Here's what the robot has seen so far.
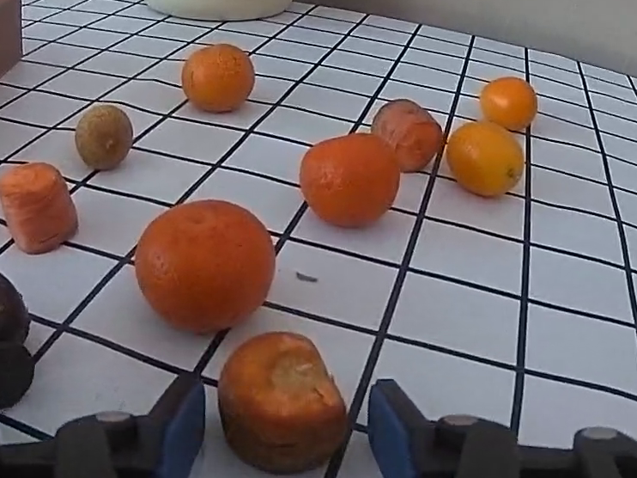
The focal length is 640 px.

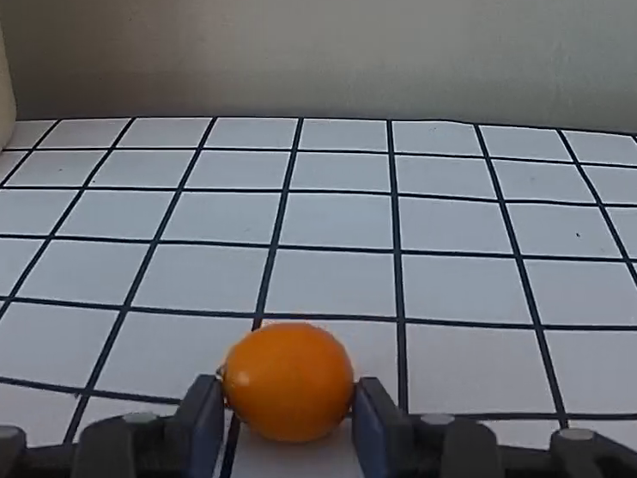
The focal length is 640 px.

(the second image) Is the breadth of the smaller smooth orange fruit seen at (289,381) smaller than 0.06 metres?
yes
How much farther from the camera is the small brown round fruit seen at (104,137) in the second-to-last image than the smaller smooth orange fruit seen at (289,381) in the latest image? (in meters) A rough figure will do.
0.13
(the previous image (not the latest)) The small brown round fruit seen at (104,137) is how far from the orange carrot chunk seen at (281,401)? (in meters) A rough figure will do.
0.16
